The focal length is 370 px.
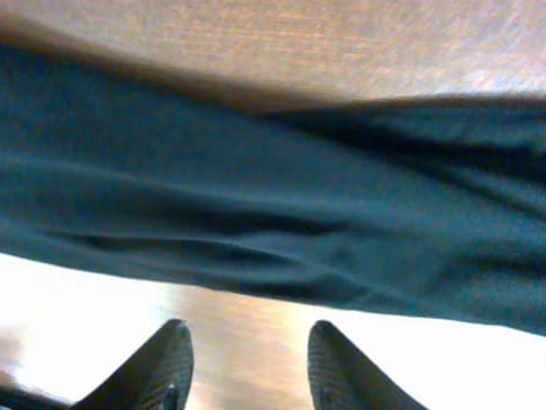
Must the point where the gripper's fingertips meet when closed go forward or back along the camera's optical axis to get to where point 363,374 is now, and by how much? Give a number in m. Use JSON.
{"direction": "back", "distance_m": 0.029}

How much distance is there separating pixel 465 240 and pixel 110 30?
0.23 meters

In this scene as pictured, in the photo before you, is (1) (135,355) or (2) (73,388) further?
(2) (73,388)

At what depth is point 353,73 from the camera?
0.625 ft

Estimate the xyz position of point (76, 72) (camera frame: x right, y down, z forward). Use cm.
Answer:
(-11.9, -8.0, 21.4)

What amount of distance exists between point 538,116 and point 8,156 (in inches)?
12.53

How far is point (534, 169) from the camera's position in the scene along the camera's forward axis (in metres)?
0.20

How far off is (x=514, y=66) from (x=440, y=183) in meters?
0.06

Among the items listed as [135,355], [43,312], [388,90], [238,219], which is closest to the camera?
[135,355]

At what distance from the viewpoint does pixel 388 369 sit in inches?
11.32

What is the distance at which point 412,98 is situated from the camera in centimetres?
19.1

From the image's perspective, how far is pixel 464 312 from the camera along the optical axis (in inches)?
9.26

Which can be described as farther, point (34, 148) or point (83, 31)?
point (34, 148)

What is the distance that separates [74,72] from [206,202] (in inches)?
4.42

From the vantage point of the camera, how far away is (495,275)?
8.71 inches

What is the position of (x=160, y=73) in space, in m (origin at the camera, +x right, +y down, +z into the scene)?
(-0.065, -0.076, 0.209)

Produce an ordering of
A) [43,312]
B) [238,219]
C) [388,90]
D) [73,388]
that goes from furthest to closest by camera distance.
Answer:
[73,388]
[43,312]
[238,219]
[388,90]

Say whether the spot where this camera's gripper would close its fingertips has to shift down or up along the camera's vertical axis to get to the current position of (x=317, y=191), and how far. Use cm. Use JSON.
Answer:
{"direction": "up", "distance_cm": 4.2}

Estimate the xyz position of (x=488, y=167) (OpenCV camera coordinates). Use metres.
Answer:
(0.111, -0.019, 0.197)

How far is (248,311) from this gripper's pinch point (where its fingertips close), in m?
0.20

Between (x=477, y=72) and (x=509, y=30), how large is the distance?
20 mm

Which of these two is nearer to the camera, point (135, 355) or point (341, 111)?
point (135, 355)

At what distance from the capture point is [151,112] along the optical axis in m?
0.22

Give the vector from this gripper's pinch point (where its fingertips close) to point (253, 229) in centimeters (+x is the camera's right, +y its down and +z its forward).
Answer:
(-0.6, -1.9, 14.2)

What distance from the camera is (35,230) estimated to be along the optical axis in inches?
10.70

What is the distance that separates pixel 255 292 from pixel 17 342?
303 millimetres

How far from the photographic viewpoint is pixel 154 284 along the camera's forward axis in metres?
0.29
